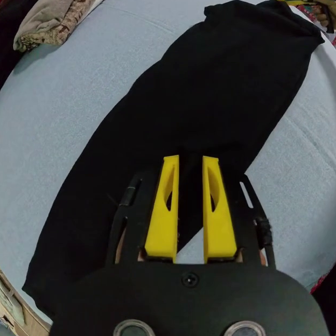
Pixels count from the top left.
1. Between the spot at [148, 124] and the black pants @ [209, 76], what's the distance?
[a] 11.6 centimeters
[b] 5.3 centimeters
a
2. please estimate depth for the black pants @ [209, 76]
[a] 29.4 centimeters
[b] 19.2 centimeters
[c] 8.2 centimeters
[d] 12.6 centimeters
b
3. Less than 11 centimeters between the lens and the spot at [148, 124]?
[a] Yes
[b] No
b
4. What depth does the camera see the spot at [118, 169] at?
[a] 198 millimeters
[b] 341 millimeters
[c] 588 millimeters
a
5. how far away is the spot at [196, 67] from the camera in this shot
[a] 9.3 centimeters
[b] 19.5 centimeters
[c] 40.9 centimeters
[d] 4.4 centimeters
b
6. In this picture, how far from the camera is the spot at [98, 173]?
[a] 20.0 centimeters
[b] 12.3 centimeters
a
